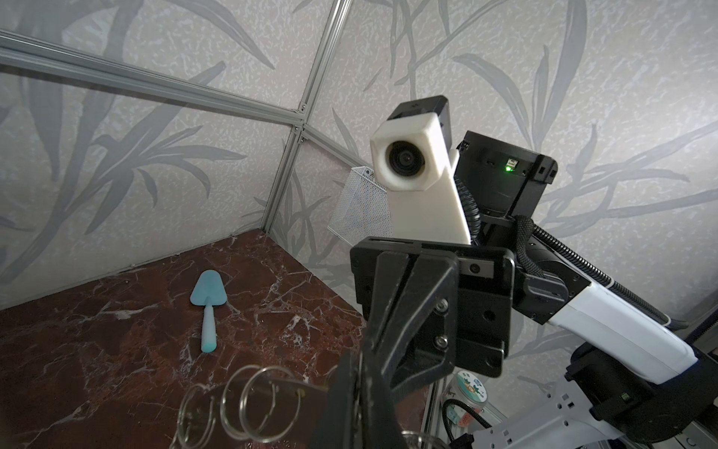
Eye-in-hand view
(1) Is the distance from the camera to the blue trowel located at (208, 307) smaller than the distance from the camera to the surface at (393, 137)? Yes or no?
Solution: no
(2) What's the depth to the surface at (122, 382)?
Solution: approx. 40.3 centimetres
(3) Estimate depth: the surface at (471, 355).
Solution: approx. 15.2 centimetres
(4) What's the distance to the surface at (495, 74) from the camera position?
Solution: approx. 57.4 centimetres
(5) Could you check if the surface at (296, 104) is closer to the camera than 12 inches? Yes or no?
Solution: no
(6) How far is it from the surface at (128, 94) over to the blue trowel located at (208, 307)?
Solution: approx. 40.2 centimetres
